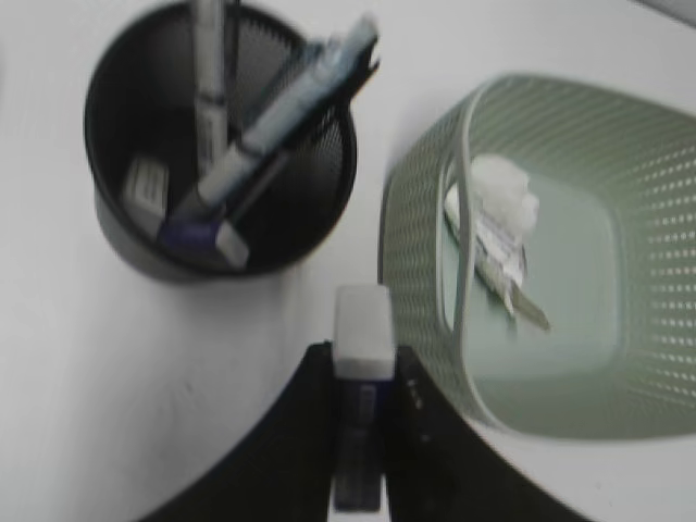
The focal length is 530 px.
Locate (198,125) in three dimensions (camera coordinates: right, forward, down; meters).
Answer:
(-0.051, 0.183, -0.039)

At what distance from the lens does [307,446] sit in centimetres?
7.9

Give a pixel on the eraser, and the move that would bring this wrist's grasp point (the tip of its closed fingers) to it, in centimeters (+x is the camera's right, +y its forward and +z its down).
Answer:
(363, 317), offset (0.0, -1.4, -2.0)

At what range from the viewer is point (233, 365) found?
0.252 m

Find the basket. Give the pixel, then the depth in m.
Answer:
(419, 273), 0.226 m

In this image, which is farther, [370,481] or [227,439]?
[227,439]

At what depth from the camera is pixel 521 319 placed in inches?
12.71

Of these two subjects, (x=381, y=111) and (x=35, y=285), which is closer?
(x=35, y=285)

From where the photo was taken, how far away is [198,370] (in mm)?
246

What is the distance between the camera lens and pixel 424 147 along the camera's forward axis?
0.826 ft

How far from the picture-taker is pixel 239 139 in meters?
0.182

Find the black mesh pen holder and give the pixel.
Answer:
(128, 233)

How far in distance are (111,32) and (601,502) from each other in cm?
37.5

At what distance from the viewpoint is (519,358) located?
31.8 cm

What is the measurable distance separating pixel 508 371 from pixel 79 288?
230 millimetres

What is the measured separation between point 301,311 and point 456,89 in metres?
0.164

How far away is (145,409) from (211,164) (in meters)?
0.117

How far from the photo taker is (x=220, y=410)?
24.8 centimetres

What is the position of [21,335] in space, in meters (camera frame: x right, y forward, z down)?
(-0.133, 0.220, 0.039)

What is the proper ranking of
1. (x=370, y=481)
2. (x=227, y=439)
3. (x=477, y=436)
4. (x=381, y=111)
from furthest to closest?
1. (x=381, y=111)
2. (x=227, y=439)
3. (x=370, y=481)
4. (x=477, y=436)
